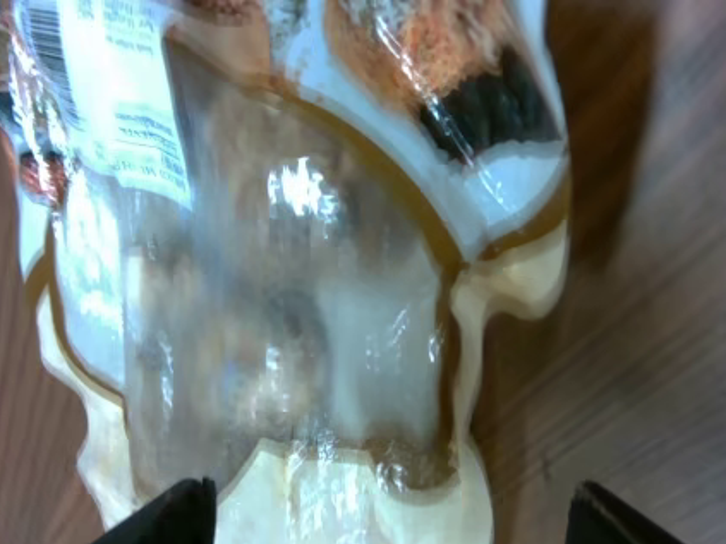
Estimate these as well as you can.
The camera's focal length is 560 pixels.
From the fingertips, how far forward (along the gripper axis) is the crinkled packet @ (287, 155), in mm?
36 millimeters
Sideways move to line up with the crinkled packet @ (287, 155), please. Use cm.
1.9 centimeters to the left
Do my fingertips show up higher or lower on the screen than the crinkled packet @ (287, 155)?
lower
